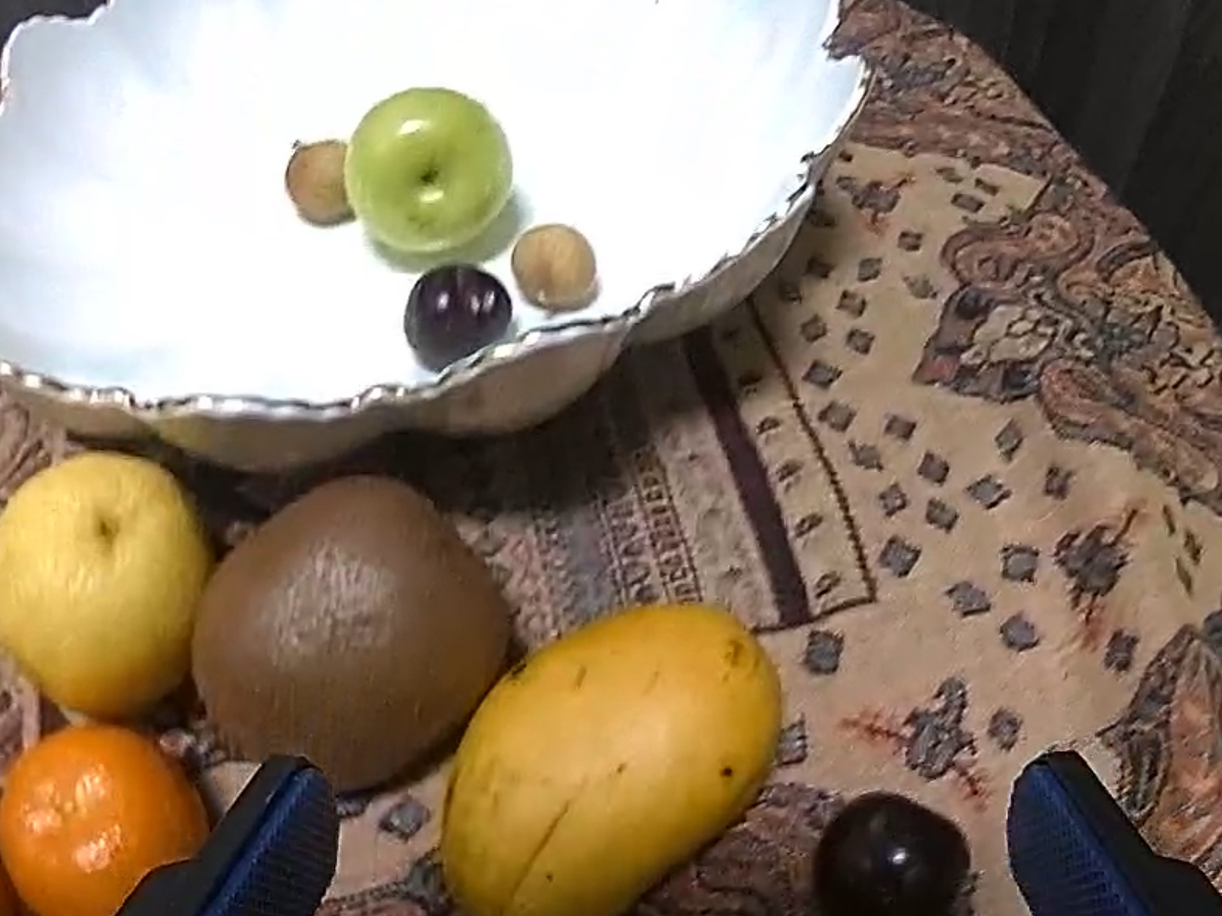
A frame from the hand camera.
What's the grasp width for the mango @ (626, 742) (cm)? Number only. 4.7
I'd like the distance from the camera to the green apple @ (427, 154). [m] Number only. 0.238
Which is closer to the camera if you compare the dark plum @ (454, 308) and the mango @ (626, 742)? mango
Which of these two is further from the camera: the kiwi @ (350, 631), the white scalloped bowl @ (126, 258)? white scalloped bowl
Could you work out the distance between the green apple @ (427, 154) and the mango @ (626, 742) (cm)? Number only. 16.4
